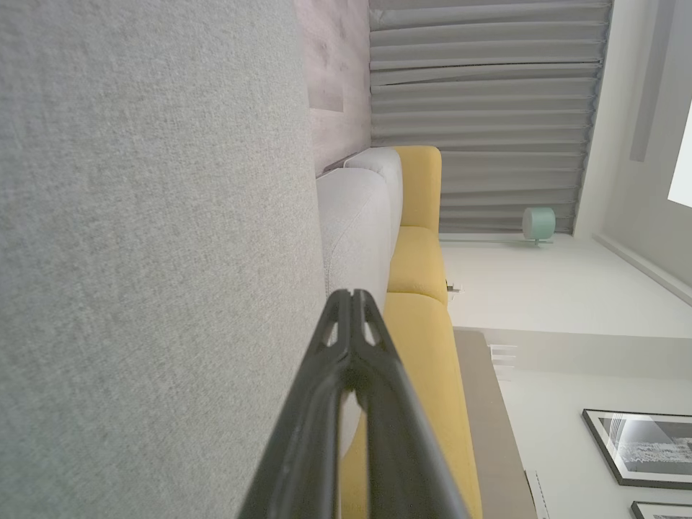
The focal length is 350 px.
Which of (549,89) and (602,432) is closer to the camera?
(602,432)

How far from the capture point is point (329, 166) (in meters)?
1.922

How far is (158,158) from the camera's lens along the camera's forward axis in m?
0.158

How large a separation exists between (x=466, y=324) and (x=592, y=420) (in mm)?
760

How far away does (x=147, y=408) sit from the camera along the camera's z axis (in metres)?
0.149

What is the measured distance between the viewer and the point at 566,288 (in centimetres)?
244.3

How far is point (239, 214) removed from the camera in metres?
0.224

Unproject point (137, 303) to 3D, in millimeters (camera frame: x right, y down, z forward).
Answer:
(-87, 18, 145)

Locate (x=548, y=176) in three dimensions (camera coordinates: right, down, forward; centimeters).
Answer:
(200.9, -82.6, 346.7)

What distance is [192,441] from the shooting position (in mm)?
177

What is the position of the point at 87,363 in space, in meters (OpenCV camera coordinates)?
(-0.093, 0.038, 0.124)

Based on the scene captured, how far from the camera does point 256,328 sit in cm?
24.2

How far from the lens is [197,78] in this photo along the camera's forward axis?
18.7 cm

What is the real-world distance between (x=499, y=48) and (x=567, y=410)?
9.885 feet

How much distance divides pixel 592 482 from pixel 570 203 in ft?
9.610

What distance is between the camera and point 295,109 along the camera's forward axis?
13.55 inches

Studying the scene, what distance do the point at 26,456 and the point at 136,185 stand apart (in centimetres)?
10.3

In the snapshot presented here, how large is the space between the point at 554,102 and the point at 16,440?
13.140ft

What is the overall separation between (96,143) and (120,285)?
5.3cm

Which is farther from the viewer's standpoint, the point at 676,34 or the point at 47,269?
the point at 676,34

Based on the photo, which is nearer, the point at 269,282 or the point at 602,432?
the point at 269,282

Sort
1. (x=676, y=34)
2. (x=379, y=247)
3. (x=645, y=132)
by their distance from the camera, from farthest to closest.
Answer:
(x=645, y=132) → (x=676, y=34) → (x=379, y=247)

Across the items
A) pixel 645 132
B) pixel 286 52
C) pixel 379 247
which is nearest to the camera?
pixel 286 52
